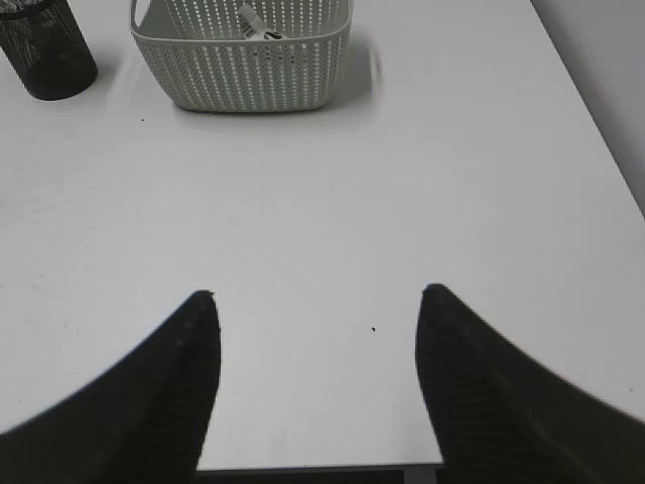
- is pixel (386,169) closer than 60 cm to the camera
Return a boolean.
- True
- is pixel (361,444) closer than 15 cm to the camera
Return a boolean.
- False
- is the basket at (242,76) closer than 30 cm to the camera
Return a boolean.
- False
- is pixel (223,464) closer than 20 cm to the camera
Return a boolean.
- False
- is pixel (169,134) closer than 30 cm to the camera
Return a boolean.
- False
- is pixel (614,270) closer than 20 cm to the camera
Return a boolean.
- False
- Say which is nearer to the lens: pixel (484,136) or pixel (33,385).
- Pixel (33,385).
